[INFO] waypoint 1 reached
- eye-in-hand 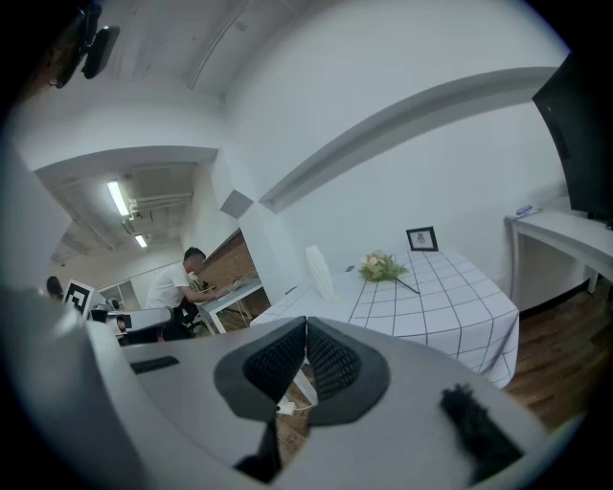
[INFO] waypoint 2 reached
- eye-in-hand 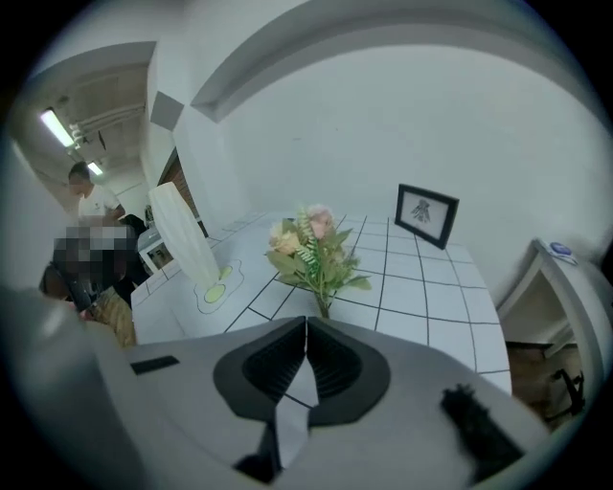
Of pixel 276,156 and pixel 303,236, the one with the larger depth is pixel 276,156.
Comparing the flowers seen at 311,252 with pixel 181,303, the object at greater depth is pixel 181,303.
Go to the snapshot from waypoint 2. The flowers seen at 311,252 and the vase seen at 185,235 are 21.4 cm apart.
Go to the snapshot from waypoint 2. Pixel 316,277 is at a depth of 18.4 cm.
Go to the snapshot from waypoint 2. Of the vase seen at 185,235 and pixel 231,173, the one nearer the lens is the vase seen at 185,235.
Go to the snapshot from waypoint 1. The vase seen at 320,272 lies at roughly 53.0 cm from the camera.
